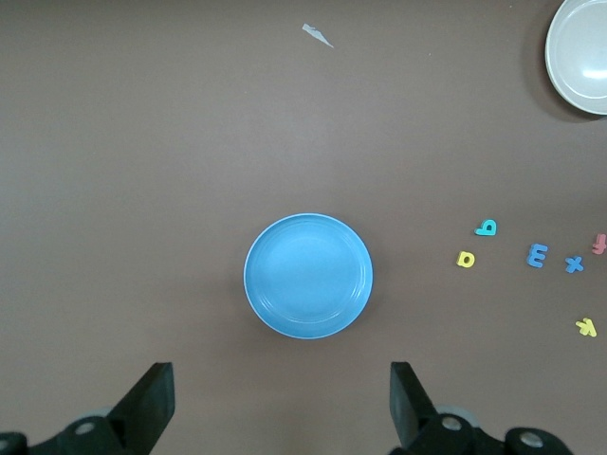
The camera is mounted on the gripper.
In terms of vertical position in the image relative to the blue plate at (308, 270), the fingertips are further down.
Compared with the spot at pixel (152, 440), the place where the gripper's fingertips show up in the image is higher.
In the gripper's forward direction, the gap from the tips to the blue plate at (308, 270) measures 16 inches.
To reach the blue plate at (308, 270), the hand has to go right.
